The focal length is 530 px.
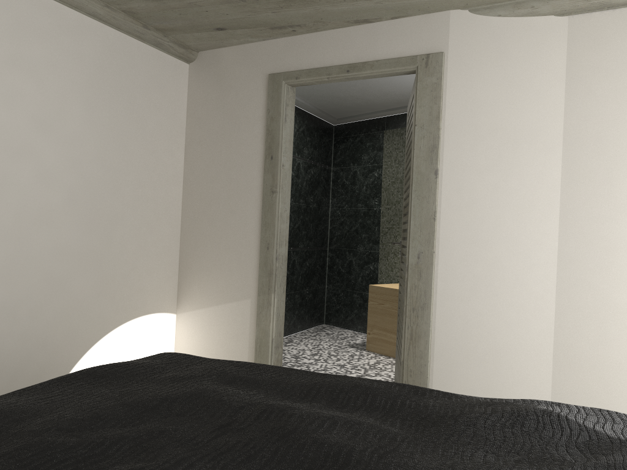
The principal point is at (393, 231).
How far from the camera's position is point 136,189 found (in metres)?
4.15

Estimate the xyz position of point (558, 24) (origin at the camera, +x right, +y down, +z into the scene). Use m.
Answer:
(1.02, -1.28, 3.30)

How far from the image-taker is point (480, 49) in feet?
11.3

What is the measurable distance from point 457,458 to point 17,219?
3227 mm

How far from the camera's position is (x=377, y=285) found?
592cm

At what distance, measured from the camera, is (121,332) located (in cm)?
407

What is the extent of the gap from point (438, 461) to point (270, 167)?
130 inches

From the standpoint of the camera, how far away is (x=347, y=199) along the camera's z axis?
7.27 meters

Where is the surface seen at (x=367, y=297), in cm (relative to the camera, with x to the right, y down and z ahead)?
(-35, 85, 692)

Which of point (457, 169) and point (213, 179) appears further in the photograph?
point (213, 179)

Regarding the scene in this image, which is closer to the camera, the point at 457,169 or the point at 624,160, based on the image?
the point at 624,160

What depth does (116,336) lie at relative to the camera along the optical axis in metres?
4.02

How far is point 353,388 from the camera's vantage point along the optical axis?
1.75 m

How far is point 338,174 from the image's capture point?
7416 millimetres

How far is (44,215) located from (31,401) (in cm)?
238

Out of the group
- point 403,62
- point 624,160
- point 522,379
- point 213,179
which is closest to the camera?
point 624,160

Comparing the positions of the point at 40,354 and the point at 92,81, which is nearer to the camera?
the point at 40,354

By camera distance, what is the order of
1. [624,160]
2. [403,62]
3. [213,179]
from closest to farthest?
1. [624,160]
2. [403,62]
3. [213,179]

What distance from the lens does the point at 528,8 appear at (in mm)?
3307

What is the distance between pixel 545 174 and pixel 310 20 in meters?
1.97

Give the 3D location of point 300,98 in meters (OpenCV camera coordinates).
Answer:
(-1.07, -1.54, 6.21)

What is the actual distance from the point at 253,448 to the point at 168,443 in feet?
0.66

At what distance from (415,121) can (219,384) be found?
2.34 m
